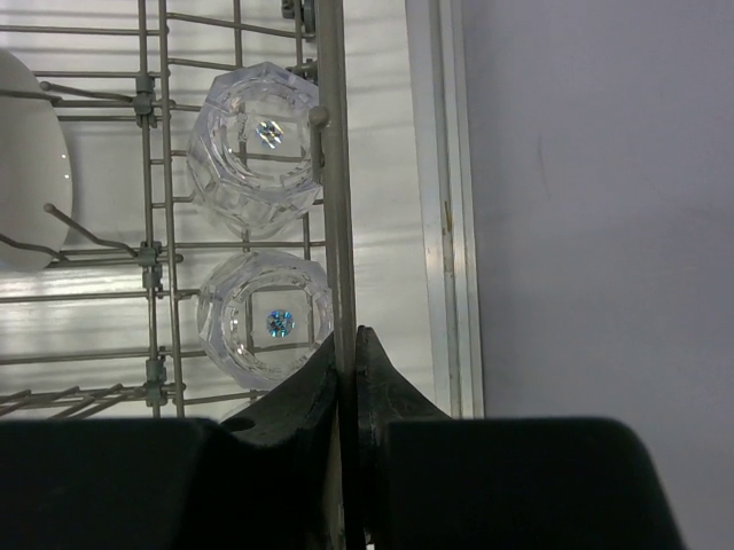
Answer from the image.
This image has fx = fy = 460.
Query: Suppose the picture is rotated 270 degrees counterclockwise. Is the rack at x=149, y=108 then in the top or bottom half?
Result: top
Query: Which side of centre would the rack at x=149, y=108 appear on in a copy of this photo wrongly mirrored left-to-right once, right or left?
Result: right
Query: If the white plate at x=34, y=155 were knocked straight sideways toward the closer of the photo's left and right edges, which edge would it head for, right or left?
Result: left
